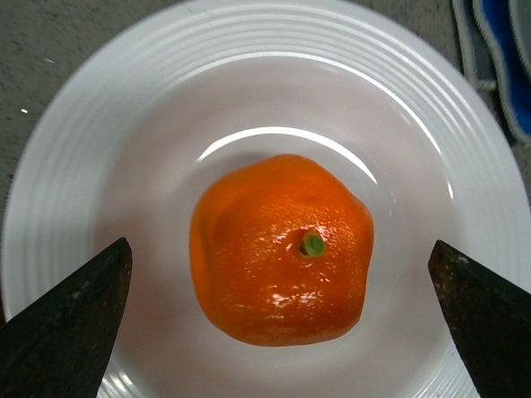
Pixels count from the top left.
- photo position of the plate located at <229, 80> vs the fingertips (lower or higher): higher
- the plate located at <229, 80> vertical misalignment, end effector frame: 3cm up
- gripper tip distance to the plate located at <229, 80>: 9cm
